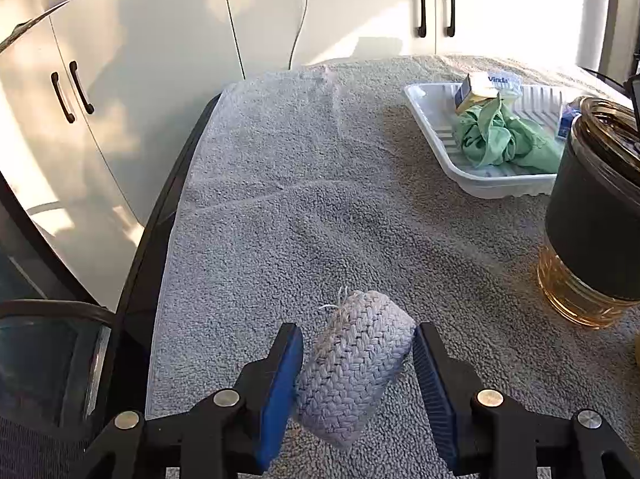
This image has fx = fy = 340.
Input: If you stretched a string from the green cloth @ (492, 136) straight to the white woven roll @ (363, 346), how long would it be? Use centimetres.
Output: approximately 21.2cm
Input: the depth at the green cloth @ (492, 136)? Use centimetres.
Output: approximately 24.5cm
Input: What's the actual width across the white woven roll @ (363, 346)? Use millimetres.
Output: approximately 27mm
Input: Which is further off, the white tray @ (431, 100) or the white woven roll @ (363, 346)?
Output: the white tray
